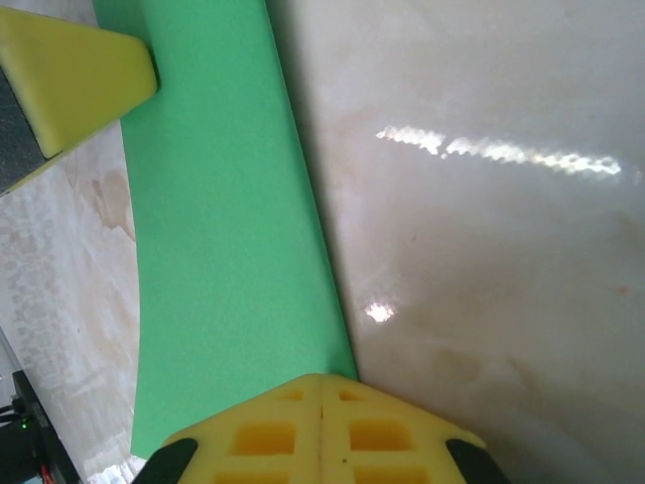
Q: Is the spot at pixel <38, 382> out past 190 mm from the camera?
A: Yes.
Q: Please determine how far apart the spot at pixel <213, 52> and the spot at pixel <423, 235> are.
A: I'd say 67 mm.
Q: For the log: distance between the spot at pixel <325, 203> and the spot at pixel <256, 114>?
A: That's roughly 26 mm.
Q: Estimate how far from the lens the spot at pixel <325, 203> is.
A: Estimated at 85 mm.
